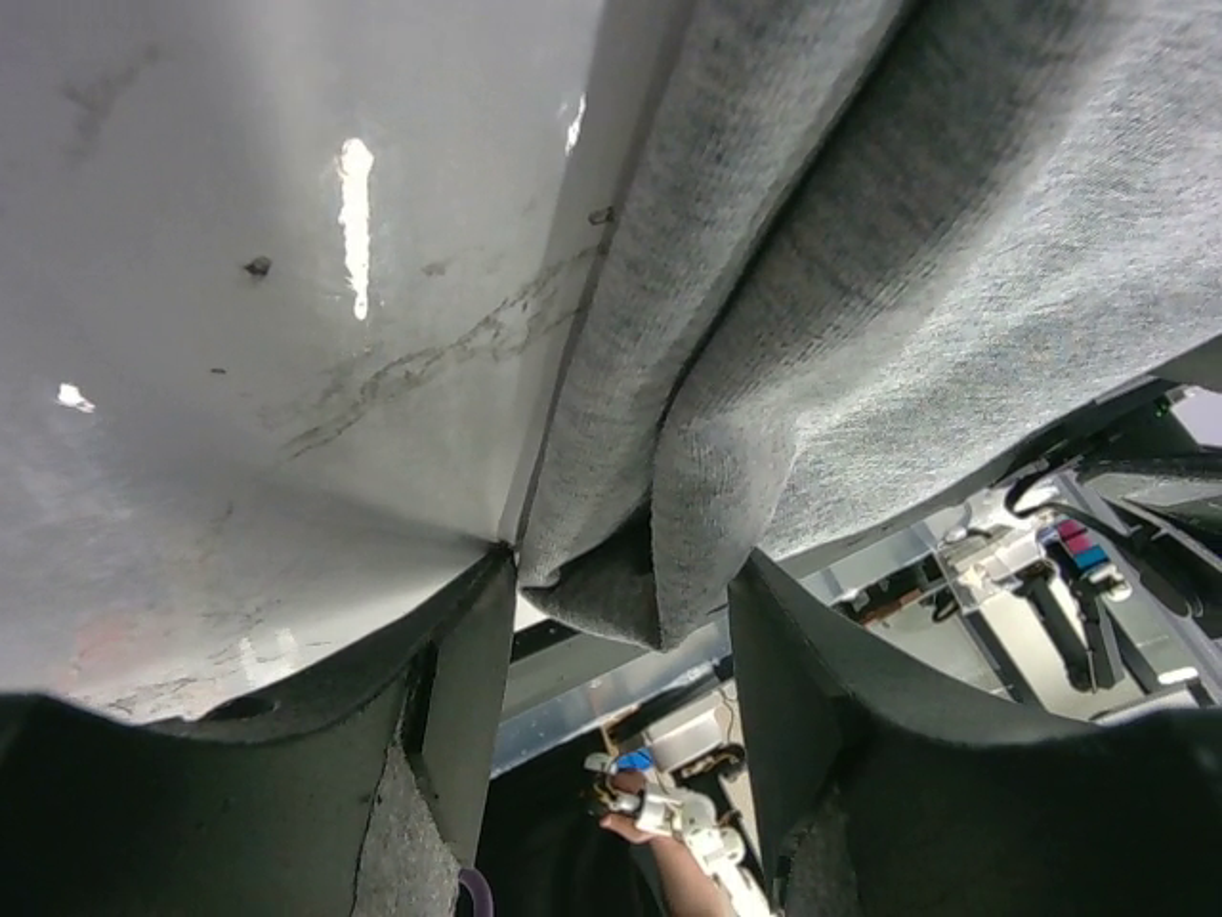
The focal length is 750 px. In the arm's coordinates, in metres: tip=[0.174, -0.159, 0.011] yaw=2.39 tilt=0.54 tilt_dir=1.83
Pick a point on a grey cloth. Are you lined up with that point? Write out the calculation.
Grey cloth: pixel (990, 304)
Where the gripper would land: (613, 555)
Gap right in the image ≈ 0.071 m
Gap up in the image ≈ 0.041 m
Image right, in the arm's axes = (cos(yaw), sin(yaw)) = (cos(2.39), sin(2.39)) = (-0.731, 0.683)
Image up, in the arm's axes = (-sin(yaw), cos(yaw)) = (-0.683, -0.731)
Move = gap right * image right + gap up * image up = 0.071 * (-0.731, 0.683) + 0.041 * (-0.683, -0.731) = (-0.080, 0.019) m
New position = tip + move = (0.174, -0.159) + (-0.080, 0.019) = (0.094, -0.140) m
Length of the move = sqrt((-0.080)^2 + 0.019^2) = 0.082 m
Lined up (within 0.02 m)? 0.082 >= 0.02, so no
